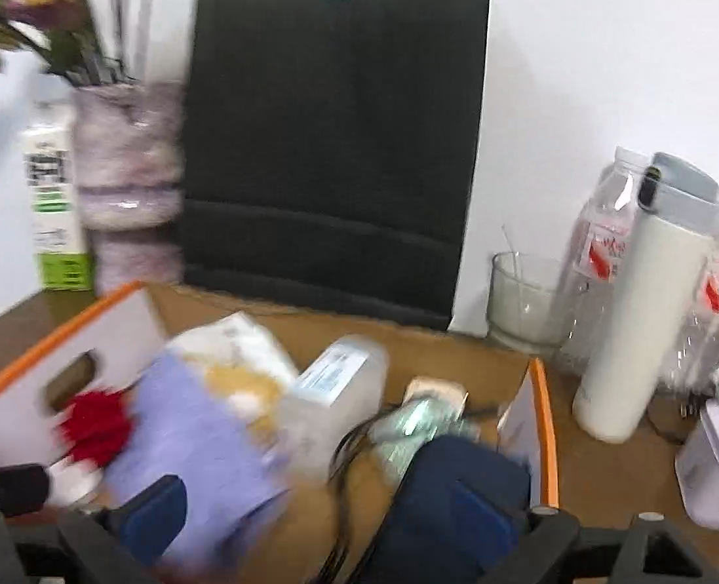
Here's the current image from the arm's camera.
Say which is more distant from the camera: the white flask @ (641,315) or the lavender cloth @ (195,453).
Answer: the white flask
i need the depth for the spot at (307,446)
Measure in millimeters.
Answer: 265 millimeters
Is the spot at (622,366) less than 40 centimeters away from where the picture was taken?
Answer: yep
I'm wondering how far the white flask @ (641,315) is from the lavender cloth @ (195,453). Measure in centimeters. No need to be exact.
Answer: 32 centimeters
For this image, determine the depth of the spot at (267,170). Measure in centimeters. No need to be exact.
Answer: 39 centimeters
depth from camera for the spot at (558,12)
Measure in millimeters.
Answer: 368 millimeters
